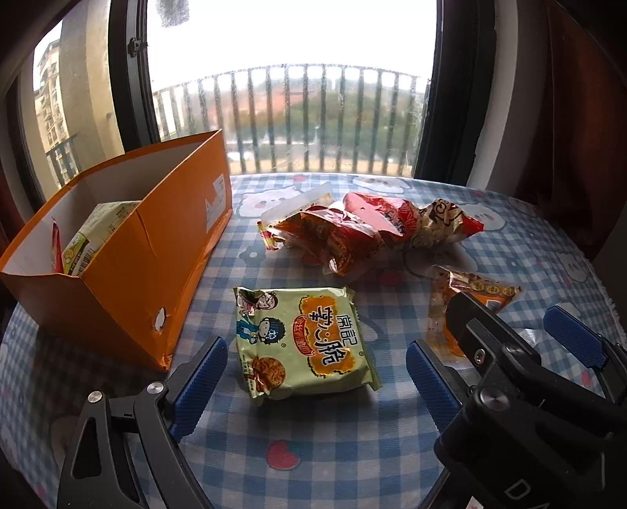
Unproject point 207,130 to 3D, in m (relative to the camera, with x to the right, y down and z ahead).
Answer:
(-0.281, -0.367, 0.497)

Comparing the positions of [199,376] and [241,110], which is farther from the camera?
[241,110]

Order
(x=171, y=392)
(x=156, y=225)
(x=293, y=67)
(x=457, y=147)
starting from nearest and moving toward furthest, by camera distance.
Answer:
(x=171, y=392)
(x=156, y=225)
(x=293, y=67)
(x=457, y=147)

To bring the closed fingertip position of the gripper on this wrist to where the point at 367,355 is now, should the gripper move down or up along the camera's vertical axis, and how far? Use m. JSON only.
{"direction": "down", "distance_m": 0.021}

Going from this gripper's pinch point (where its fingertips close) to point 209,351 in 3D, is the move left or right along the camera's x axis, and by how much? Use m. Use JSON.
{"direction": "left", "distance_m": 0.047}

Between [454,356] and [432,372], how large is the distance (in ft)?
0.409

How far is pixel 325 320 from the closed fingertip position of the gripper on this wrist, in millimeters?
39

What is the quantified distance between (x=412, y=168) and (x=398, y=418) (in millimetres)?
617

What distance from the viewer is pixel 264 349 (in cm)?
14.9

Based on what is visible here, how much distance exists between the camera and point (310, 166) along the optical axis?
1.935 feet

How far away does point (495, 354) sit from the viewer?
0.056m

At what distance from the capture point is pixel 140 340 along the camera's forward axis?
0.122m

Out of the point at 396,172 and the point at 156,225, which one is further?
the point at 396,172

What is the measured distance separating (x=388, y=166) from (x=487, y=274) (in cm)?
44.7

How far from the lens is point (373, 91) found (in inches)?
17.03

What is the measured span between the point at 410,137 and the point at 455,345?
1.771ft

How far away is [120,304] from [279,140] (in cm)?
55.4

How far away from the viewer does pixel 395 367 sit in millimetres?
168

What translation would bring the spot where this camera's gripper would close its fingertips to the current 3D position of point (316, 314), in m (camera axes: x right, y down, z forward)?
(0.000, -0.005, 0.042)

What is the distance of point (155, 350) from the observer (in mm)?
140

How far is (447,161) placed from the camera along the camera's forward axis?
490 mm

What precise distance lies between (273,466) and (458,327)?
0.450ft

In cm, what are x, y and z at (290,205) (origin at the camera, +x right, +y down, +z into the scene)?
(-2.7, -7.0, 24.3)

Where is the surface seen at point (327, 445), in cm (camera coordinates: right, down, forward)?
(0.7, 11.2, 12.8)

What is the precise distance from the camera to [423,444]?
124 mm

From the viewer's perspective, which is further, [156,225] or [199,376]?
[156,225]

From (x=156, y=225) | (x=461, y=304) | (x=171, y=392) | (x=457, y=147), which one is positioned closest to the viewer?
(x=171, y=392)
